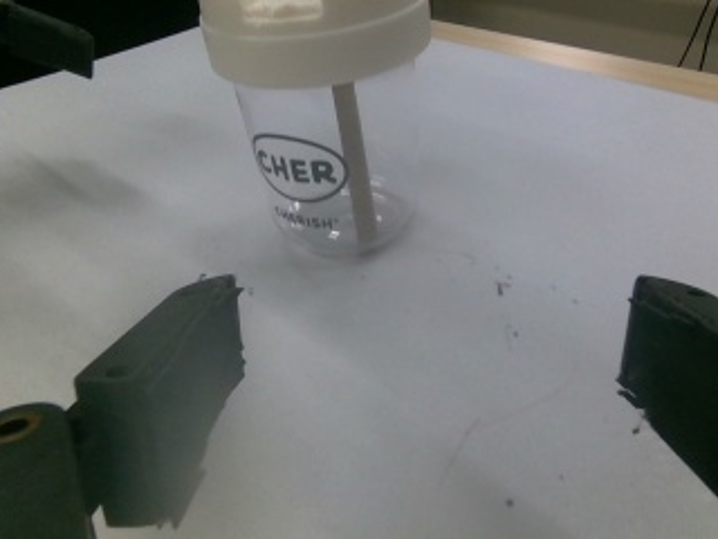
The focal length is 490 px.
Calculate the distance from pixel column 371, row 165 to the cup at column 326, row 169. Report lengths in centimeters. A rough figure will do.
2 cm
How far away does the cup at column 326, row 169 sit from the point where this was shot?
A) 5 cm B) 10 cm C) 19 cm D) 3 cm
C
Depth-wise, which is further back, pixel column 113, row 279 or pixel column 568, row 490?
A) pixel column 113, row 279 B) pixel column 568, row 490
A
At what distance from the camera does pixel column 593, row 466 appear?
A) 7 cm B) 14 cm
B
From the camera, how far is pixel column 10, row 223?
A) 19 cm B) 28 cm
B
